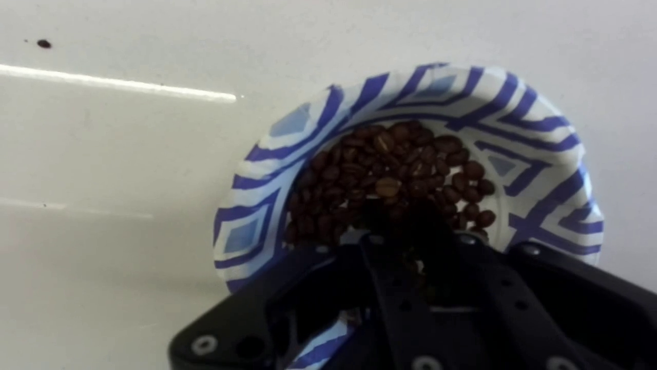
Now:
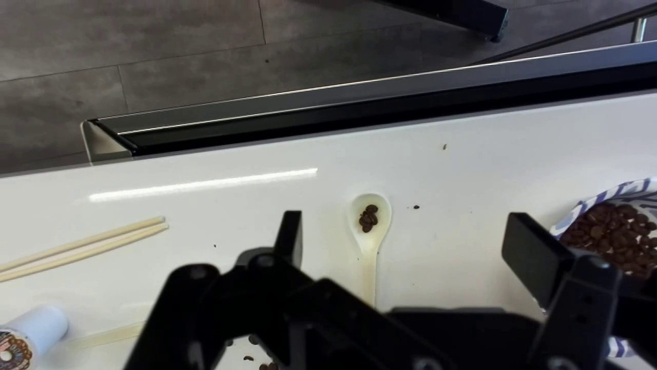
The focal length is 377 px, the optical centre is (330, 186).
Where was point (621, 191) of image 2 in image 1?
[419, 81]
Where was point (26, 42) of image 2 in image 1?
out of view
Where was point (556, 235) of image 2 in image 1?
[270, 150]
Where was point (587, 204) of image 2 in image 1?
[343, 92]
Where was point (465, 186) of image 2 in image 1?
[152, 22]
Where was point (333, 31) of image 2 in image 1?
out of view
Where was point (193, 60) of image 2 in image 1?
out of view
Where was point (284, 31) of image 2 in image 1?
out of view
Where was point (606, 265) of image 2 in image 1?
on the gripper
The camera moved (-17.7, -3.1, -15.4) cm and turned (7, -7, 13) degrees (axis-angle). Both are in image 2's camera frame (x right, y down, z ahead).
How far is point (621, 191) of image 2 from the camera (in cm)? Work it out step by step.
Match in image 1: (419, 81)
Lens distortion: small
With the camera's turn undone = (419, 81) rotated by (-7, 7, -13) degrees = (444, 104)
Parallax in x = 444 − 621 = -177 px
Pixels from centre = 444 − 330 = 114 px
Depth = (focal length × move right − pixels from centre × move ahead) / parallax = (377 × (-17.7) − 114 × (-15.4)) / (-177) = (-6672.9 − (-1755.6)) / (-177) = -4917.3 / (-177) = 27.8 cm
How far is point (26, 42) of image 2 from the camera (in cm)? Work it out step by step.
Match in image 1: out of view, so can't triangulate
Depth ≈ 115.8 cm
